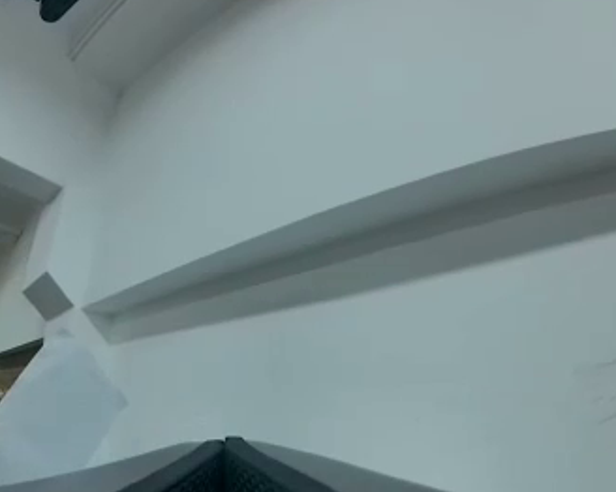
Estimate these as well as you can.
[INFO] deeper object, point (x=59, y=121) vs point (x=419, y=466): point (x=59, y=121)
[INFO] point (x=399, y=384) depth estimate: 60.4 centimetres
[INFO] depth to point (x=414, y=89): 69.9 centimetres
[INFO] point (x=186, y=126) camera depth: 108.1 centimetres
